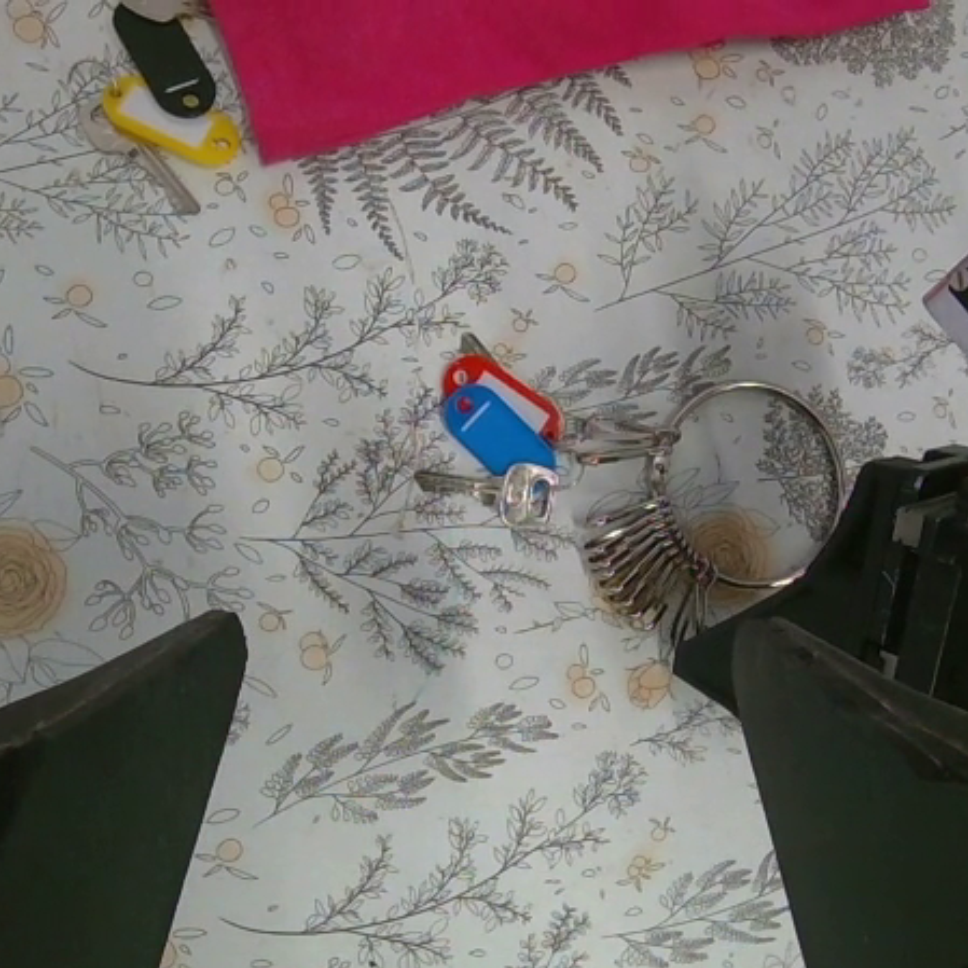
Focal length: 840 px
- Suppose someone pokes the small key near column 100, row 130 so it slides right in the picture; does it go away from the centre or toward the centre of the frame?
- toward the centre
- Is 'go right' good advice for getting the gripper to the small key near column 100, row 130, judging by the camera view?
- no
